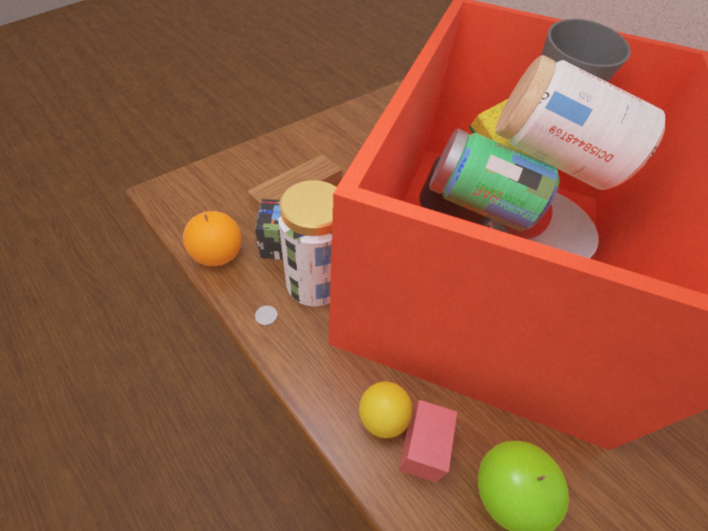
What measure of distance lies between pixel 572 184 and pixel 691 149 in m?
0.211

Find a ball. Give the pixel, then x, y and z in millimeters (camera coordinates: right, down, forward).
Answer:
(385, 409), at (27, 128, 348)

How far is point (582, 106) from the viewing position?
341 mm

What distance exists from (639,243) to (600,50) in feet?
0.722

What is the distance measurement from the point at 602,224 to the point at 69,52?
9.030 feet

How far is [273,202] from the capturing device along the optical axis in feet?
1.597

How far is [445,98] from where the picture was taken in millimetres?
586

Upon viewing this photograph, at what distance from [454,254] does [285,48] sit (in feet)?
8.347

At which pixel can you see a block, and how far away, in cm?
(428,442), 33.4 cm

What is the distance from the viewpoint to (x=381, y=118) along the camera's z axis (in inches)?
12.64

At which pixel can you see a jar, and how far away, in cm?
(581, 124), 34.5 cm

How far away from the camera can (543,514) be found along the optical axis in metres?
0.297

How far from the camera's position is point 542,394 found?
0.354m

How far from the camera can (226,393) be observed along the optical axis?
1112 millimetres

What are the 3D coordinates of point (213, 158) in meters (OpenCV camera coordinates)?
(-0.219, -0.165, 0.616)

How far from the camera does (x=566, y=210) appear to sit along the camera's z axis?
0.560m

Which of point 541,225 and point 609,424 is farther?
point 541,225

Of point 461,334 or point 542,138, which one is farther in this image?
point 542,138

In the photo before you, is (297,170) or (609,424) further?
(297,170)

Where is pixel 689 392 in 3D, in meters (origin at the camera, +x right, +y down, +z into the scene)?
(0.241, 0.091, 0.281)
